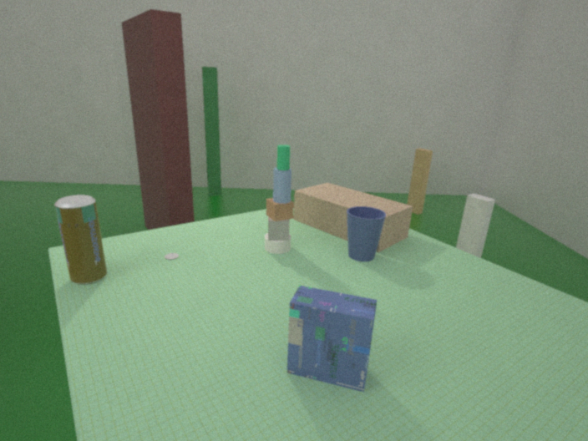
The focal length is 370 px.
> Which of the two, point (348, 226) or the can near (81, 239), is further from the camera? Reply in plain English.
That's point (348, 226).
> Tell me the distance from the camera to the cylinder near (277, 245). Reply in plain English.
The cylinder near (277, 245) sits about 70.3 centimeters away.
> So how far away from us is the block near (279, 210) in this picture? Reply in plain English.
Estimated at 68.3 centimeters.
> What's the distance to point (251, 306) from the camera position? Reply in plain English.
Roughly 54.5 centimeters.
